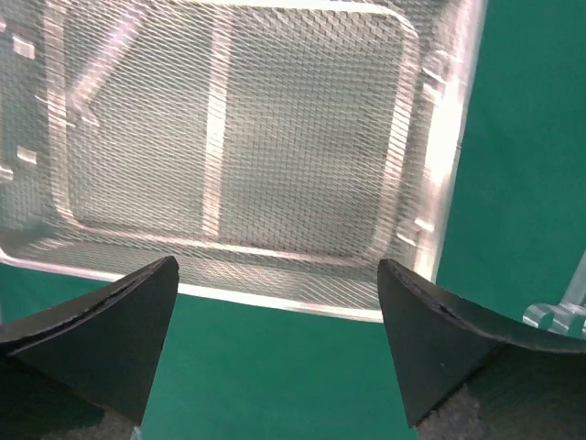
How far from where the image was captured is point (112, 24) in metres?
0.304

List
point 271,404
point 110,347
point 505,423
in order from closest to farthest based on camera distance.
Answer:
point 505,423, point 110,347, point 271,404

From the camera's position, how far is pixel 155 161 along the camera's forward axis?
32.6 cm

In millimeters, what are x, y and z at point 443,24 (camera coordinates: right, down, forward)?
(116, -152, 272)

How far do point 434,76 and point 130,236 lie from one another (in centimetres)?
30.3

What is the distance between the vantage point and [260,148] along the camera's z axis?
12.29 inches

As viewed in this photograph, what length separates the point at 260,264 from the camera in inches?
13.07

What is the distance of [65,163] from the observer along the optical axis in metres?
0.336

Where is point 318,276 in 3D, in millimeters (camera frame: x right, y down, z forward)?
(24, 47, 325)

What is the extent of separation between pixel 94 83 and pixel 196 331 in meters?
0.248

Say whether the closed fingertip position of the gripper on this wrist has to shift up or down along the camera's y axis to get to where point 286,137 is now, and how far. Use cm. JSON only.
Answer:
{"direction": "up", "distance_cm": 9.1}

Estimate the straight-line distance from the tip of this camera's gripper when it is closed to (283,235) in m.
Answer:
0.177

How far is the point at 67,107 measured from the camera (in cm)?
32.4

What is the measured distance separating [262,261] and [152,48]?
8.19 inches

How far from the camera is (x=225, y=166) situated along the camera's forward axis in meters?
0.319

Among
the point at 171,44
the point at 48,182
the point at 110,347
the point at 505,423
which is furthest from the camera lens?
the point at 48,182

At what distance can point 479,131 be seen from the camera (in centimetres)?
29.0

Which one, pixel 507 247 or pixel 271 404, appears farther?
pixel 271 404

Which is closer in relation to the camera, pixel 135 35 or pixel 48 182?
pixel 135 35

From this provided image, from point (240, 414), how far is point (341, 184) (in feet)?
0.850

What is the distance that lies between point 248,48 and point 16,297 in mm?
348

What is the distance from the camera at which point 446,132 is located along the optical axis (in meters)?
0.232

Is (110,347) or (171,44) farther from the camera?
(171,44)

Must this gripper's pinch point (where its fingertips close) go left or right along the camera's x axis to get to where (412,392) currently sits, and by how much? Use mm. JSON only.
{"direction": "right", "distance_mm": 41}

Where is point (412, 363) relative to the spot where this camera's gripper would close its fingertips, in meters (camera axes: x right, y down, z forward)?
(0.041, 0.024, -0.044)

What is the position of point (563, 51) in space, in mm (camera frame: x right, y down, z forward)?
(207, -131, 271)

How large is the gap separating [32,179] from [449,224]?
36.5 centimetres
